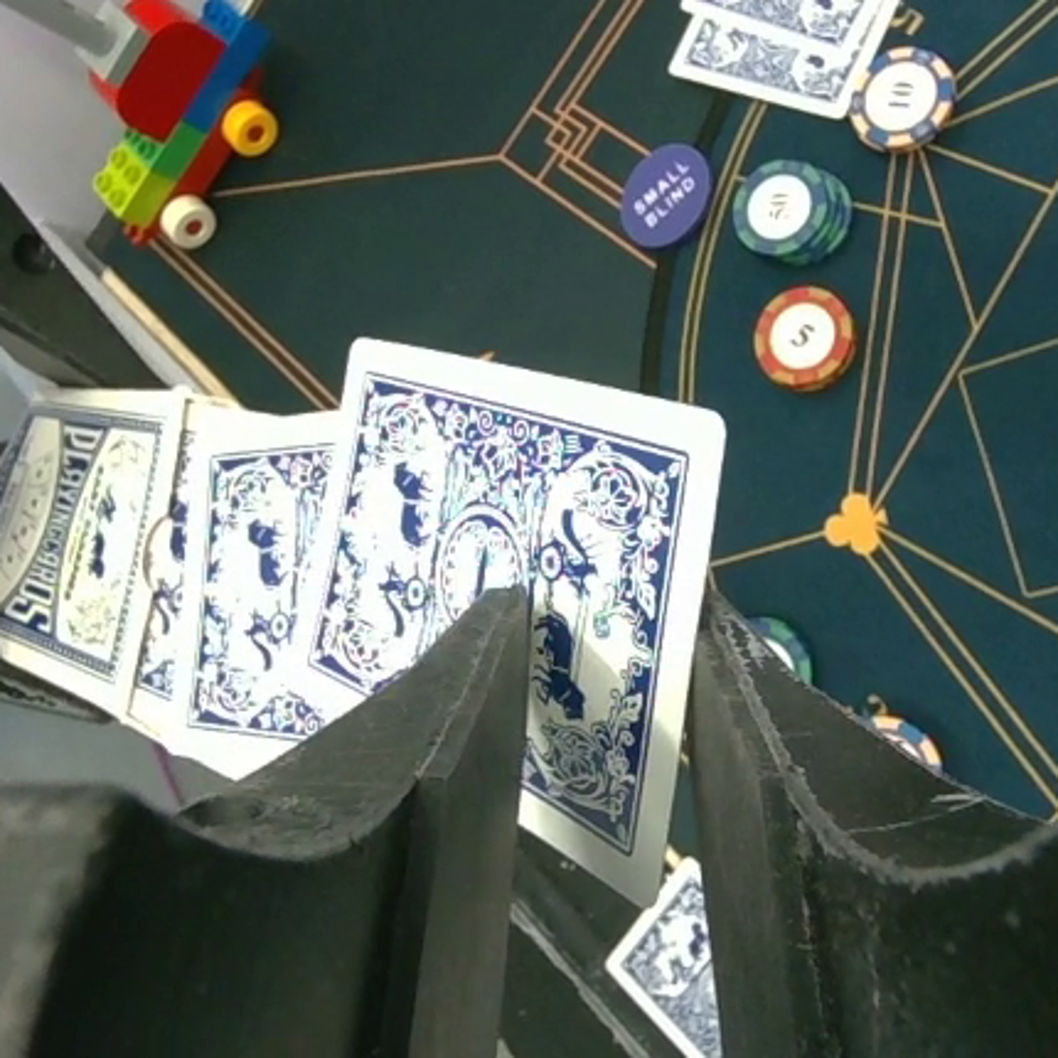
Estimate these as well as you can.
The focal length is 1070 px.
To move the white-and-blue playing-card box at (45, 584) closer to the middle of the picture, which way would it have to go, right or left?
right
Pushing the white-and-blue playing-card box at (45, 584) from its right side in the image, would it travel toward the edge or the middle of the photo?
the edge
